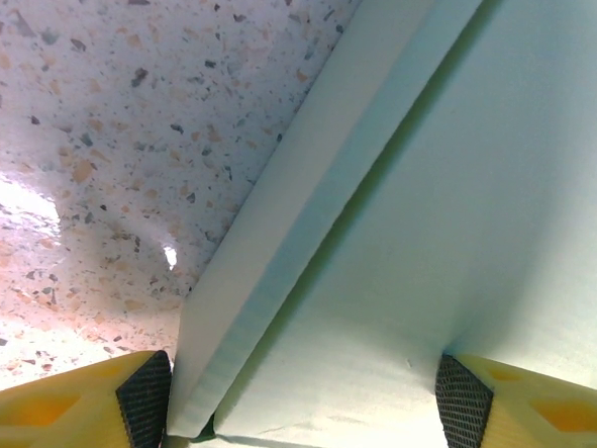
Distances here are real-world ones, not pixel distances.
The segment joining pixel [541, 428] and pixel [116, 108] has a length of ninety-eight millimetres.
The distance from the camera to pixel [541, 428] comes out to fifty-nine millimetres.
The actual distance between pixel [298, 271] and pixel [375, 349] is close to twenty-nine millimetres.
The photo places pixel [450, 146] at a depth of sixty-seven millimetres.
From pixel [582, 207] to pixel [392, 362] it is fifty-three millimetres.
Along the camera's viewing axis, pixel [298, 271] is sixty-five millimetres out.
